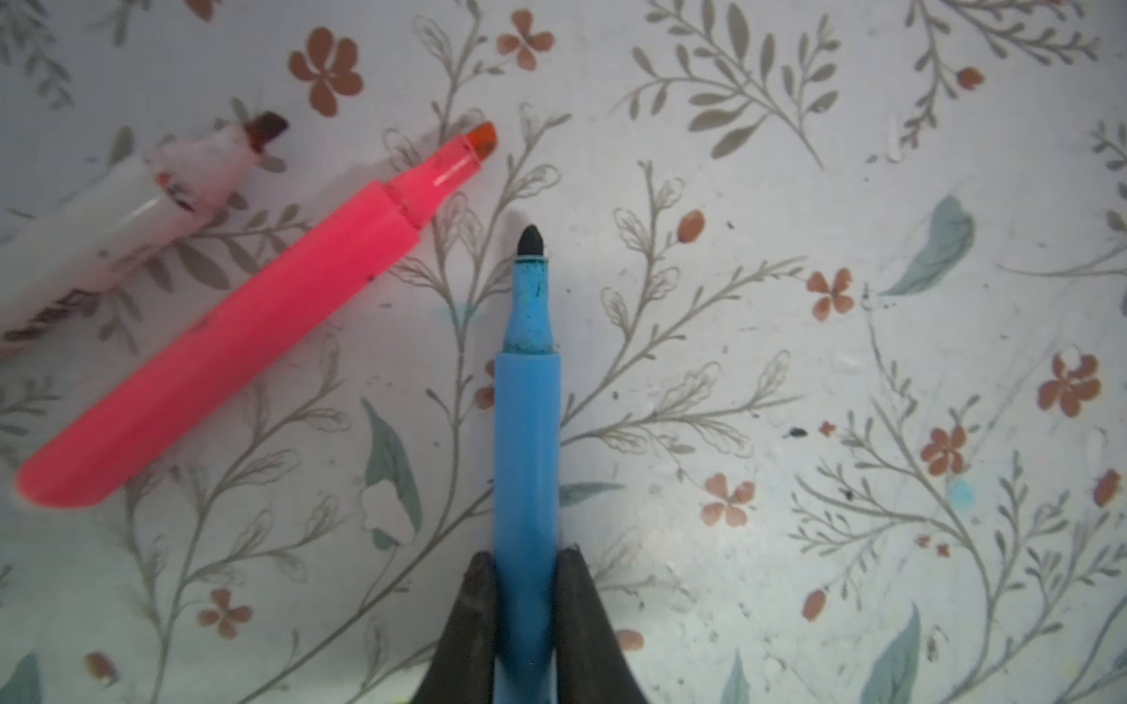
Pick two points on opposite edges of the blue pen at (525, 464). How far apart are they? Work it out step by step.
Real size ≈ 1.4 cm
Edge pixels: (494, 464), (557, 465)
Size in pixels = √((557 − 494)² + (465 − 464)²) = 63 px
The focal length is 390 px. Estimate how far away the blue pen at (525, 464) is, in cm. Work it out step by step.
Distance from the camera = focal length × real size / size in pixels = 390 × 1.4 / 63 = 8.7 cm
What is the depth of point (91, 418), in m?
0.08
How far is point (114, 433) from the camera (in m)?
0.08
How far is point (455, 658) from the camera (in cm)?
6.2
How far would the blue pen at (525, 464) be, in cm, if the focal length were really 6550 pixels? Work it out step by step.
Distance from the camera = focal length × real size / size in pixels = 6550 × 1.4 / 63 = 145.6 cm
